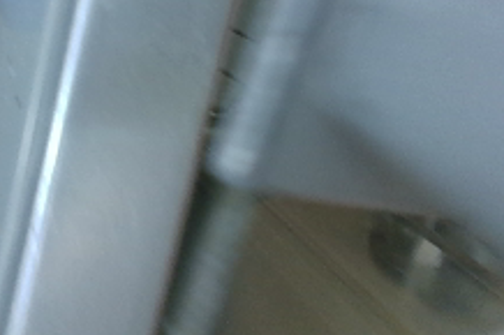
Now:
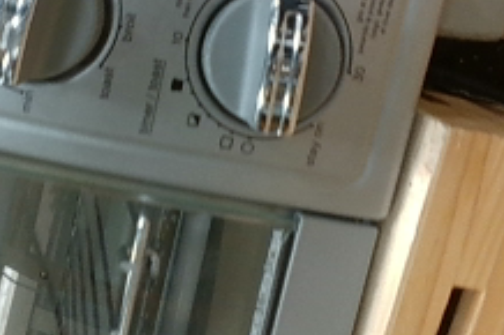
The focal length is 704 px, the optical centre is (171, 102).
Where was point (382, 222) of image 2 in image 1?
out of view
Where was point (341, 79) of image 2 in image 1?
out of view
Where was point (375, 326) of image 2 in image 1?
out of view
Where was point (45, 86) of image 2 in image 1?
out of view
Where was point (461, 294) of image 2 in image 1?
out of view
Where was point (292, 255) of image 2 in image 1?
out of view
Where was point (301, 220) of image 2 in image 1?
out of view
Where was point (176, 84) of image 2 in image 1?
out of view
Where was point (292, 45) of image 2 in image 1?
out of view
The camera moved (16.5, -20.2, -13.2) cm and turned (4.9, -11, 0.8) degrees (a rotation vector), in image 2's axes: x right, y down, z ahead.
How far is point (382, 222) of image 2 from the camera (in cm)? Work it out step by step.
Match in image 1: out of view, so can't triangulate
Depth ~ 20.0 cm
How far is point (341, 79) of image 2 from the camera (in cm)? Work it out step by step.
Match in image 1: out of view, so can't triangulate
Depth ~ 18.7 cm
